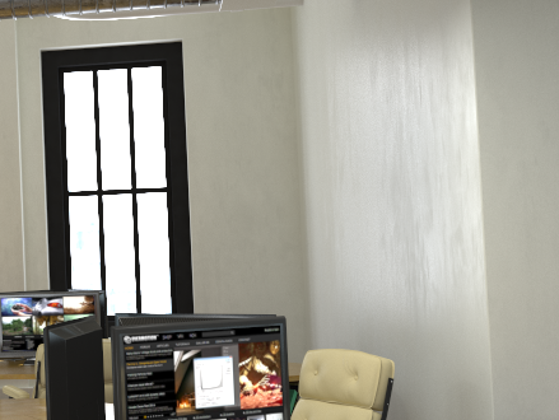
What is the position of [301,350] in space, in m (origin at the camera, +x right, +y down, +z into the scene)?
(0.21, 1.52, 12.81)

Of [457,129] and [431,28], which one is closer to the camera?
[457,129]

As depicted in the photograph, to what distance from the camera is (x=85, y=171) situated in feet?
65.9

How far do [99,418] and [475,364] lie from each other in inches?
85.7

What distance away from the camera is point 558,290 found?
6.01m

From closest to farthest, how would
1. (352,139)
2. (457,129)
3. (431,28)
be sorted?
1. (457,129)
2. (431,28)
3. (352,139)

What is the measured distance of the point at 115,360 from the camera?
4108 mm

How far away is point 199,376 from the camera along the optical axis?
14.2ft

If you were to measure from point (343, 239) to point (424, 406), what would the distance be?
291 cm

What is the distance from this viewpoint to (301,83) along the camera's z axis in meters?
12.3

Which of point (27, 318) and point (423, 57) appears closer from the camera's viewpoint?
point (423, 57)

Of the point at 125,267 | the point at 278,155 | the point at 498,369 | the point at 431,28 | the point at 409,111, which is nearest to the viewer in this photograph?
the point at 498,369

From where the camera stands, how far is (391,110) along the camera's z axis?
7.95 m

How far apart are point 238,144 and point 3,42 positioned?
112 inches

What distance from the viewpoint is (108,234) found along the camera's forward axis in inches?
794

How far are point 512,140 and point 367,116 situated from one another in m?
2.83

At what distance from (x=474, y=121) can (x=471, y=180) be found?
0.97ft

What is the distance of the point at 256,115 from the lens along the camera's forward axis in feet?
42.2

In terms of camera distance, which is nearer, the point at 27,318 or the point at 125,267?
the point at 27,318

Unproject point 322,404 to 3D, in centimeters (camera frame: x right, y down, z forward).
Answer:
(21, 103, 630)

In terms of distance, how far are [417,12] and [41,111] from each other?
6441 mm

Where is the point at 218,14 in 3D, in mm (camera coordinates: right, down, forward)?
(-664, -2160, 12873)

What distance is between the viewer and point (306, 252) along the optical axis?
41.1 feet
